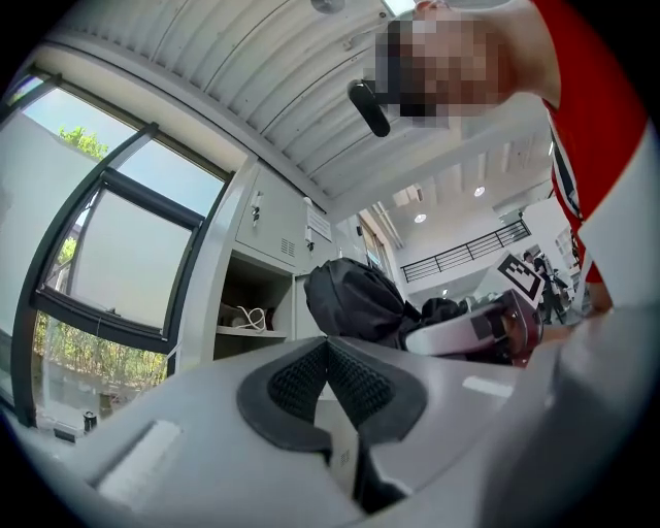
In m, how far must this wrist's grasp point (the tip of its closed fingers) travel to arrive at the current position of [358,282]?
0.056

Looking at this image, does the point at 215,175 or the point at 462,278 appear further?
the point at 462,278

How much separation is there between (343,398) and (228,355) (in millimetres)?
788

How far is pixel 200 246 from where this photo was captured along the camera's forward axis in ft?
2.743

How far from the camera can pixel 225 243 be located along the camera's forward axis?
38.7 centimetres

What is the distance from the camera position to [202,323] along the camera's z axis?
0.291 m

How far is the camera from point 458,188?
11.871ft

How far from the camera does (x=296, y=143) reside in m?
1.400

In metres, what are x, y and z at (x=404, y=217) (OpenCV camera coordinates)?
(2.416, -1.501, 4.661)

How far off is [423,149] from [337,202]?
1281 mm

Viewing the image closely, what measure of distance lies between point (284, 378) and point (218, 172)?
1.665 meters

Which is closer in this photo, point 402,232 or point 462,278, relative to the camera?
point 462,278

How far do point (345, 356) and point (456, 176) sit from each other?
5.362m

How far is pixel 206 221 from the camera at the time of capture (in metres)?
0.902

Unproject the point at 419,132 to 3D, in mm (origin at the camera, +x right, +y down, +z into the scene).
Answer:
(990, -1458, 1288)

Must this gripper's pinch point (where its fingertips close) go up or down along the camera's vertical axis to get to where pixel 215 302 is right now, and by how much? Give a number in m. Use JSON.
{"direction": "down", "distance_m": 0.041}

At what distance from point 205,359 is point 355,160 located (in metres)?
2.057

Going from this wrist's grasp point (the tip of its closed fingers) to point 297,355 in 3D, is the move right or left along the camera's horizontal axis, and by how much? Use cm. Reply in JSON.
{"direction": "left", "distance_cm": 2.6}

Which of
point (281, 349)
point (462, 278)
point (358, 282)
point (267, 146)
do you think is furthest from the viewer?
point (462, 278)

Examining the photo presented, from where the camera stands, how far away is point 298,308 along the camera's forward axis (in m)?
0.524

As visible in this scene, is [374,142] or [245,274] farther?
[374,142]

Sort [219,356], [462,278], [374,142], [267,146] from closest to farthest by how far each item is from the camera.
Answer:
1. [219,356]
2. [267,146]
3. [374,142]
4. [462,278]

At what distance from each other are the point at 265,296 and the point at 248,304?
15.0cm

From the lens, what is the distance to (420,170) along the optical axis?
1.490 metres

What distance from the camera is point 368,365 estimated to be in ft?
0.229

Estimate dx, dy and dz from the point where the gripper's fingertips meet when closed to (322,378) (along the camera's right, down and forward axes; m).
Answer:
(-0.014, 0.030, -0.013)

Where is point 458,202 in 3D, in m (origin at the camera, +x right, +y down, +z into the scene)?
(4.318, -2.047, 4.184)
